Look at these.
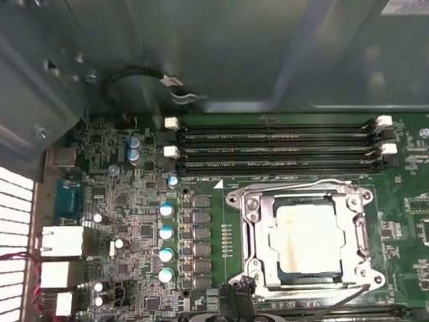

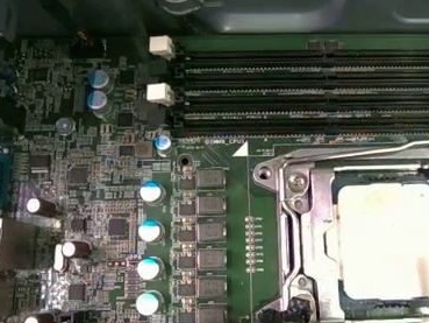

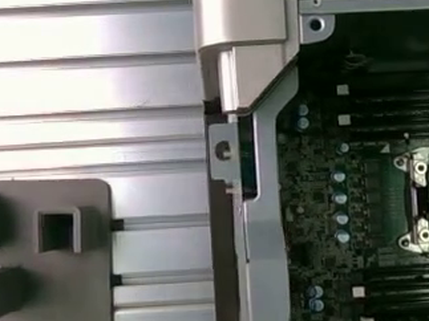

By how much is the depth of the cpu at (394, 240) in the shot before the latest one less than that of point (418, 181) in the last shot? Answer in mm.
188
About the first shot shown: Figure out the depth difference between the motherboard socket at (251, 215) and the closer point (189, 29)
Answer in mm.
60
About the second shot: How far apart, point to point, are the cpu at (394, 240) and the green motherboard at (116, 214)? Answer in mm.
109
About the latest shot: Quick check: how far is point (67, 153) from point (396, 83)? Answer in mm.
239
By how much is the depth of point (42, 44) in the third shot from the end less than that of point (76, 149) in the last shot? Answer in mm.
245
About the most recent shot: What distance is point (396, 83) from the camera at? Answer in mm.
366
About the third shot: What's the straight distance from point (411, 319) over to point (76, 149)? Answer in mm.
265
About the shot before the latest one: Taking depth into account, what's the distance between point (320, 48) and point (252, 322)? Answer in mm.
117
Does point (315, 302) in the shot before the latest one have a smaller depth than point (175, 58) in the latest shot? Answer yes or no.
yes
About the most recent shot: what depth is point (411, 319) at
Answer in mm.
352
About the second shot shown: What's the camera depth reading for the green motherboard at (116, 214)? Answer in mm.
188
